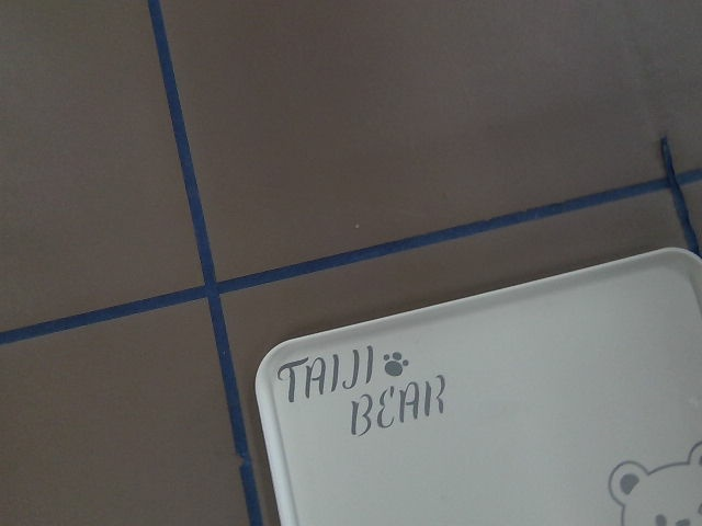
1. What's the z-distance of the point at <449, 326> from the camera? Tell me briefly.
The point at <449, 326> is at a depth of 41.6 centimetres.
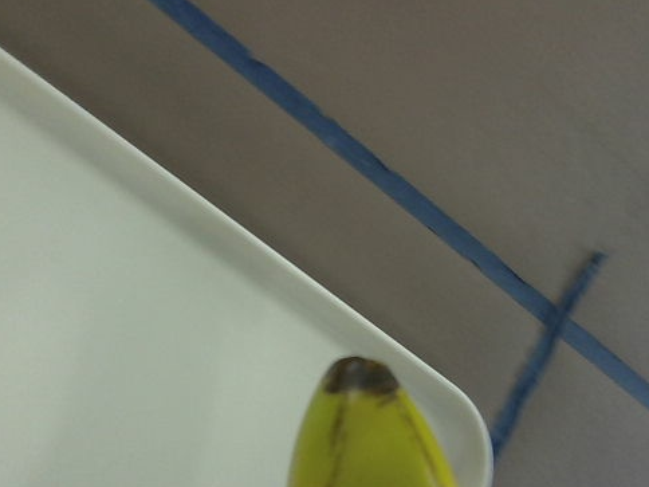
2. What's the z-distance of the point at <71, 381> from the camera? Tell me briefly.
The point at <71, 381> is at a depth of 20.7 centimetres.
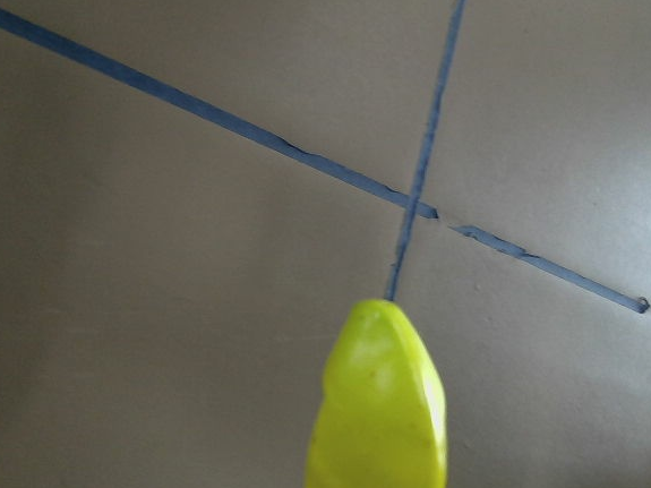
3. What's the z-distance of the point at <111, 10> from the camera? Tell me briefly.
The point at <111, 10> is at a depth of 29.7 centimetres.
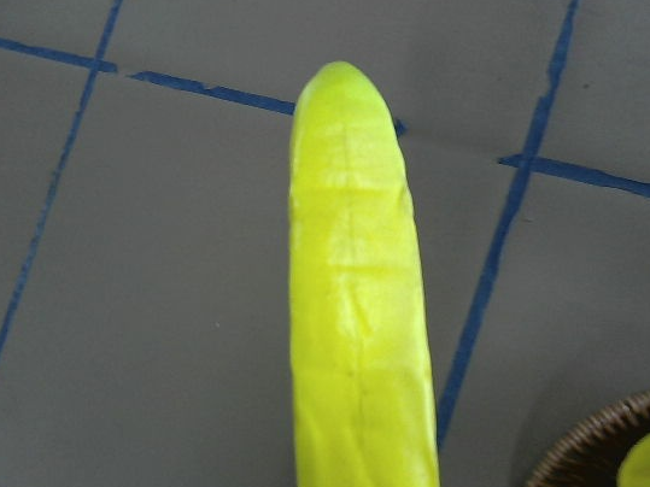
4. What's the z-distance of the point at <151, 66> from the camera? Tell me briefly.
The point at <151, 66> is at a depth of 50.0 centimetres.
